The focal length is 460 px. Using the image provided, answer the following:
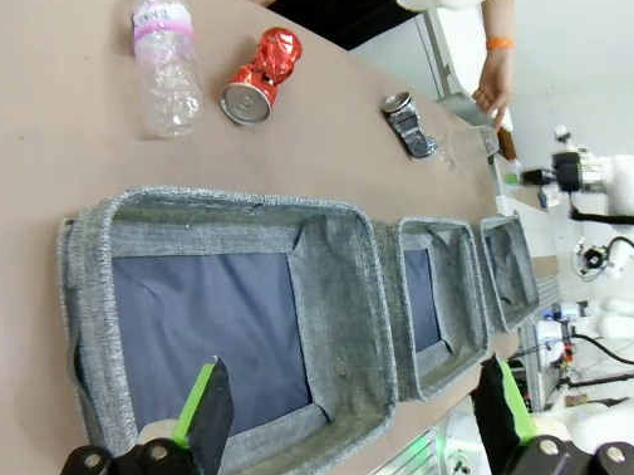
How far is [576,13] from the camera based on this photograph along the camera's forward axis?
90.73 inches

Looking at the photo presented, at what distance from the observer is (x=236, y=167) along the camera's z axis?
0.45 m

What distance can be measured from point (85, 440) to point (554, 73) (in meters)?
3.70

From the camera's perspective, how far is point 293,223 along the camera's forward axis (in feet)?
1.51

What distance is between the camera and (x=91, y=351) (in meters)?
0.24

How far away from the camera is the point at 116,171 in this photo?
0.34 meters

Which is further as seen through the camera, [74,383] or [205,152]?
[205,152]

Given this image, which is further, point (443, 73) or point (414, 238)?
point (443, 73)

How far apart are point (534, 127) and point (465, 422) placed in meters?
3.14

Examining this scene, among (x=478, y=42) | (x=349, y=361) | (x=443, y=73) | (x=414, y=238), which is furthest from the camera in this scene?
(x=478, y=42)

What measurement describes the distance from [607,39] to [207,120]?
3.23 metres

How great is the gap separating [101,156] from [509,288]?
94.3cm

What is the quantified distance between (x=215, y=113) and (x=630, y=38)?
10.814ft

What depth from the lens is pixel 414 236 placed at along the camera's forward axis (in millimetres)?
700

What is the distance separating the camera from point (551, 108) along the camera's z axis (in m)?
3.30

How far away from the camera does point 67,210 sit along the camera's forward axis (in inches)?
11.85

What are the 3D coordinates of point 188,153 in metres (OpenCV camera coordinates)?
(-0.118, -0.077, 0.403)

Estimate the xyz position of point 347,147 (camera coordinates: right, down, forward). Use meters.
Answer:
(0.041, -0.124, 0.620)

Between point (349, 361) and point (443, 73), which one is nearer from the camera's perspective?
point (349, 361)

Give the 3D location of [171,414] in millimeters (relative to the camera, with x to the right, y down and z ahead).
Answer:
(-115, 138, 327)

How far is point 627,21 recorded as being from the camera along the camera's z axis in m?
2.27

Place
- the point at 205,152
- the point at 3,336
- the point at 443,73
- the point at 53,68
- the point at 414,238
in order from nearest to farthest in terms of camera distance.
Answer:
the point at 3,336 → the point at 53,68 → the point at 205,152 → the point at 414,238 → the point at 443,73

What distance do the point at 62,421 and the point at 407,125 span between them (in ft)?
2.14
